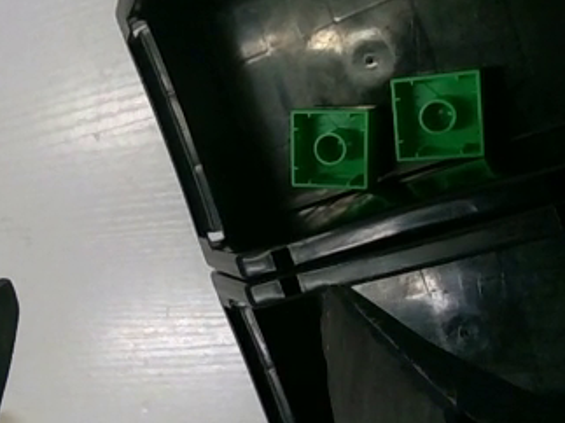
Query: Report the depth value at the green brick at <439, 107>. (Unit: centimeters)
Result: about 26 cm
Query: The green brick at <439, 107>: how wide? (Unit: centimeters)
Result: about 3 cm
